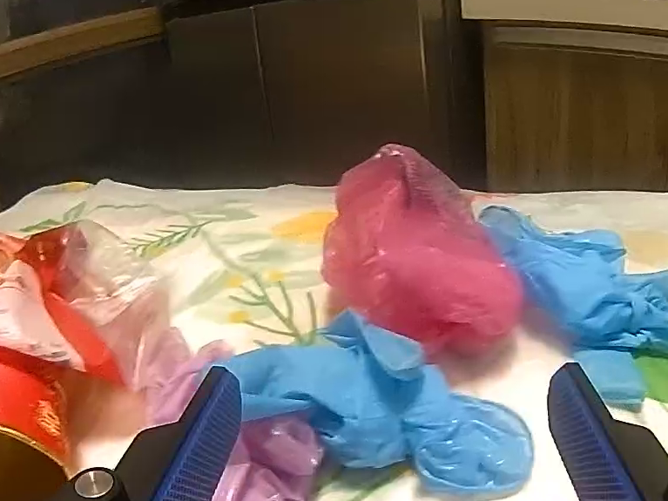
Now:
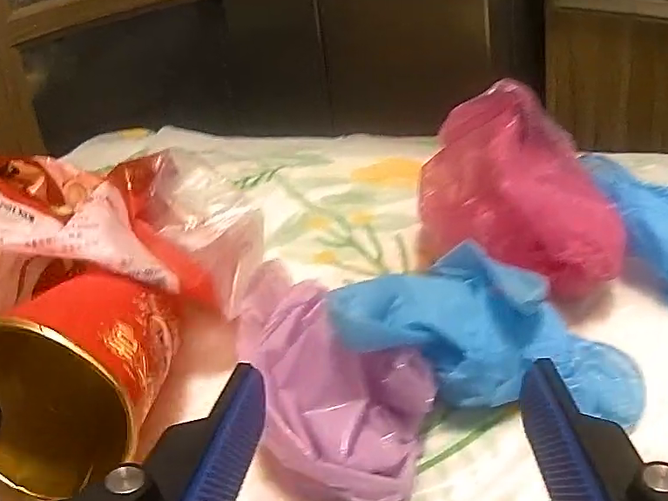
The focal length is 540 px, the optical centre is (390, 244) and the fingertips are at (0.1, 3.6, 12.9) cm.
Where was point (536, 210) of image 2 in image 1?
[418, 275]
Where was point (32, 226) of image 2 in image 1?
out of view
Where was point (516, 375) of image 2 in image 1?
[398, 439]
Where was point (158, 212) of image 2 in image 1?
[70, 284]
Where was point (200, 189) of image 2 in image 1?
[108, 261]
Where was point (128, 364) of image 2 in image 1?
[50, 431]
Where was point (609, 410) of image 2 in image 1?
[493, 469]
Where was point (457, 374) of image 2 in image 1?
[338, 438]
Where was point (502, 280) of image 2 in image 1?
[377, 349]
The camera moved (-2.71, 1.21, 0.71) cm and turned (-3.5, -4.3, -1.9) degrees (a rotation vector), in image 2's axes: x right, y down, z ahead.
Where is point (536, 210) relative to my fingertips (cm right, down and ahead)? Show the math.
Same point in image 1: (418, 275)
Lens distortion: small
Without the rotation = (418, 275) rotated by (3.5, 4.3, 1.9) degrees = (458, 244)
Parallax in x = 458 - 536 = -78 px
Pixels from centre = 458 - 390 = 68 px
Depth = (focal length * move right - pixels from centre * move ahead) / parallax = (540 * (-2.71) - 68 * 0.71) / (-78) = (-1463.4 - 48.28) / (-78) = -1511.68 / (-78) = 19.4 cm
Right of the camera ~ 5.4 cm
Down from the camera ~ -1.2 cm
Offset = (right, down, depth) - fingertips = (5.4, -1.2, 19.4) - (0.1, 3.6, 12.9) = (5.3, -4.8, 6.5) cm
Would the fingertips close on that exact spot? no
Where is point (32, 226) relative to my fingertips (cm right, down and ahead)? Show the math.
Same point in image 1: out of view, so can't triangulate
Estimated depth ~ 18.0 cm
Right of the camera ~ -14.2 cm
Down from the camera ~ -0.7 cm
Offset = (right, down, depth) - fingertips = (-14.2, -0.7, 18.0) - (0.1, 3.6, 12.9) = (-14.3, -4.3, 5.1) cm
Would the fingertips close on that exact spot? no
